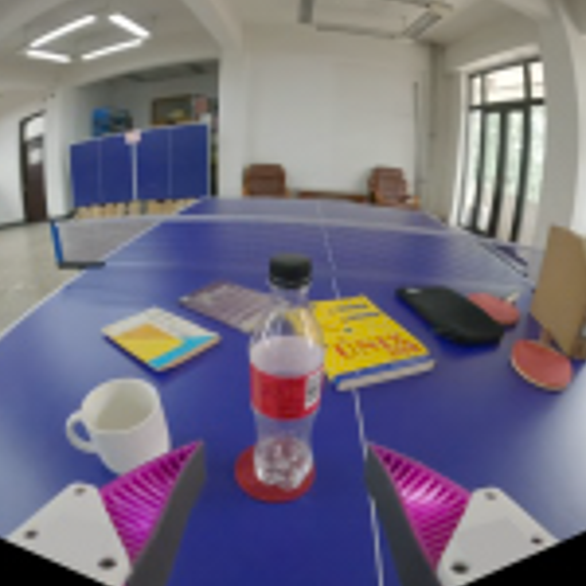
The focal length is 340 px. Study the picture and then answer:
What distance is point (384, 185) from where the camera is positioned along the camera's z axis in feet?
18.491

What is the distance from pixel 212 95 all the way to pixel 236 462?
8490mm

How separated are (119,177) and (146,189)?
0.657 metres

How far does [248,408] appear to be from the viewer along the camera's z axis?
445mm

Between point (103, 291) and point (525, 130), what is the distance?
15.527 feet

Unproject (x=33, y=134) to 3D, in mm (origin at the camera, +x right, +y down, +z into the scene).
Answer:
(-6017, -3901, 5507)

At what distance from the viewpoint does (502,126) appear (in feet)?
12.379

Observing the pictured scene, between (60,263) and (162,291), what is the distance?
493mm

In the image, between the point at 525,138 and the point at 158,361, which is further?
the point at 525,138

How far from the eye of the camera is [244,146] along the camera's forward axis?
5.470 meters

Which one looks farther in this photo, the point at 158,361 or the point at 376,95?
the point at 376,95

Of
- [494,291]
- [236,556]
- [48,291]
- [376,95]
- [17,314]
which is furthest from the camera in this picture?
[376,95]

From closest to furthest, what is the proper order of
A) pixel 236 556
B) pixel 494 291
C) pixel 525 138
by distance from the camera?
pixel 236 556
pixel 494 291
pixel 525 138

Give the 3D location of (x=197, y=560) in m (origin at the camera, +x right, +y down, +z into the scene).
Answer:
(-0.088, 0.245, 0.233)

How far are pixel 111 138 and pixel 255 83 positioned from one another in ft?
9.457

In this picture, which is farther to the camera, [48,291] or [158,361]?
[48,291]

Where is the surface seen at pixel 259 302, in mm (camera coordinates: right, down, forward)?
(-70, 20, 726)

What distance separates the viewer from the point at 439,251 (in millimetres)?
1234

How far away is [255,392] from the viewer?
0.270 meters

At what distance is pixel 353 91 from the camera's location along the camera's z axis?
532.1 cm

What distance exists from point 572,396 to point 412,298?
43.7 cm

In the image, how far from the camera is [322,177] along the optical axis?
600.5 centimetres

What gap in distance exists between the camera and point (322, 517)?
0.291 meters
